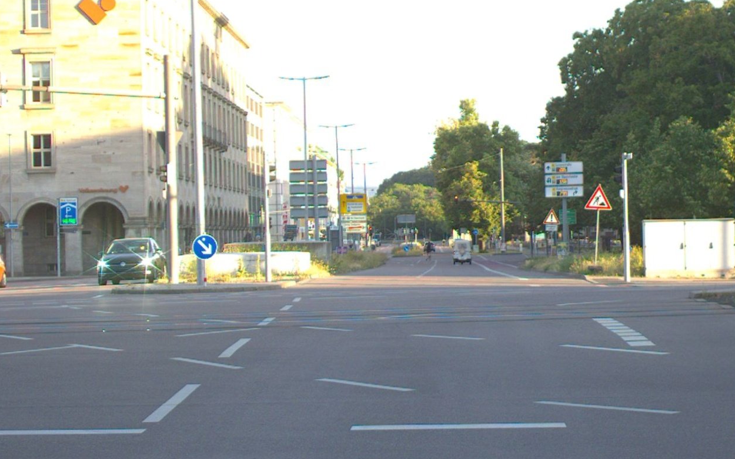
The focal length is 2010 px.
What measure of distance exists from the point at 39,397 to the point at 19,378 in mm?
2008

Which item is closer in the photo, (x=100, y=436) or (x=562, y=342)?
(x=100, y=436)

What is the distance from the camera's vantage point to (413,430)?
44.9 ft

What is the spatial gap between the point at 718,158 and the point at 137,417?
59.6m

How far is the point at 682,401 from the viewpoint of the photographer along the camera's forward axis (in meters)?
15.3

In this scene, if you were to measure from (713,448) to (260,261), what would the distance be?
46.6 m

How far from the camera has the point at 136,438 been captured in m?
13.7

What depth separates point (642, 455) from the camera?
40.2 ft

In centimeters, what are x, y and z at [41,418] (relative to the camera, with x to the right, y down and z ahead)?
(-243, 140, 1515)

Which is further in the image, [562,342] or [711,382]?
[562,342]

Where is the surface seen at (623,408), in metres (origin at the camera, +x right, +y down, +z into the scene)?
(1.91, 1.32, 14.97)

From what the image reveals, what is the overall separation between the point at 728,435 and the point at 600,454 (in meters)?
1.38

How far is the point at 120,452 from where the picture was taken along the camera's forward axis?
12939 mm

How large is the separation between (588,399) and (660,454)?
10.7 feet

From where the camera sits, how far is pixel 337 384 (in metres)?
17.5

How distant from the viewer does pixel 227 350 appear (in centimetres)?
2126

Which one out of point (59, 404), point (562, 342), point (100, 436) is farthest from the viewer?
point (562, 342)

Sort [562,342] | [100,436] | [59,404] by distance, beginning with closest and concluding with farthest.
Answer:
[100,436] → [59,404] → [562,342]

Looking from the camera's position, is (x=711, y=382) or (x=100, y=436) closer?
(x=100, y=436)

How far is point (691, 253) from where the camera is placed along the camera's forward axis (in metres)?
60.2

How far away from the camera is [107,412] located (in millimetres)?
15490

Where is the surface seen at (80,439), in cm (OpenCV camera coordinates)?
(-194, 141, 1368)

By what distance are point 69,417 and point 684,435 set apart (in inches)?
186
